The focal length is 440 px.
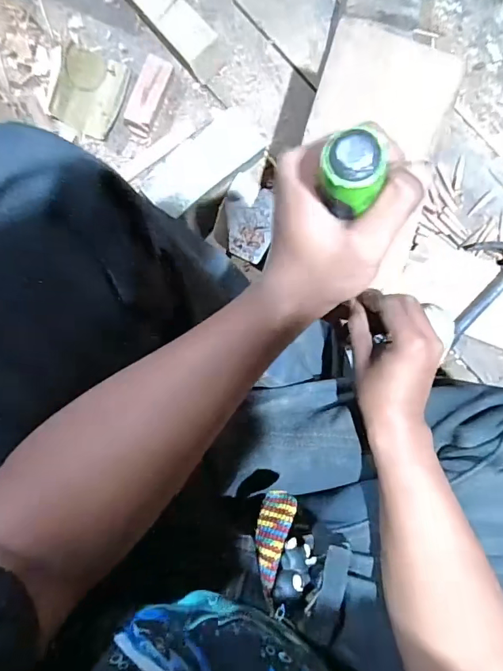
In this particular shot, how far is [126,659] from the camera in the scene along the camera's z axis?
216 millimetres

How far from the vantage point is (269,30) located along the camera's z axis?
1.999 ft

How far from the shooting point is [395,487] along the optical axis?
36.5 centimetres

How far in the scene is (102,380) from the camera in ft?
0.872

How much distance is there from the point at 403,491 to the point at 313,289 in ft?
0.694

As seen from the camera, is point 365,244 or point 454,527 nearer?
point 365,244

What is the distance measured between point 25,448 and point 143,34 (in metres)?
0.578

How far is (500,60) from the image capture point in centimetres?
63.8

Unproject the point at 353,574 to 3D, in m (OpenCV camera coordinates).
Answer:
(0.089, 0.208, 0.387)

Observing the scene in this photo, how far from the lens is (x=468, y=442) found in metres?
0.404

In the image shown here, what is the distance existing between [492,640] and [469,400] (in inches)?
7.73

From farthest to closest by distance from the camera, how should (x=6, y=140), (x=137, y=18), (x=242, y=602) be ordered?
(x=137, y=18), (x=242, y=602), (x=6, y=140)

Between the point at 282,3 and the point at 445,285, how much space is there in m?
0.449

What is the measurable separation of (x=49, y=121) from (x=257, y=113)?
0.921ft

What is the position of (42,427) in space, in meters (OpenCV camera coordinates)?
(-0.121, 0.053, 0.257)

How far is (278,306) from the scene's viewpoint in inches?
9.99

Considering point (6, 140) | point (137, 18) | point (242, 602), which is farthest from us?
point (137, 18)

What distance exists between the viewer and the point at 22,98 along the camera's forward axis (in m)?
0.589

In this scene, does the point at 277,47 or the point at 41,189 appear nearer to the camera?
the point at 41,189

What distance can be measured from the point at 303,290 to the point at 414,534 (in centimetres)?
23.1

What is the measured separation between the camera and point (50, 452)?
0.247 metres

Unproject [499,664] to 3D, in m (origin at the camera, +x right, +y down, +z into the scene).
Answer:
(0.169, 0.225, 0.302)

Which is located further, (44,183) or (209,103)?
(209,103)
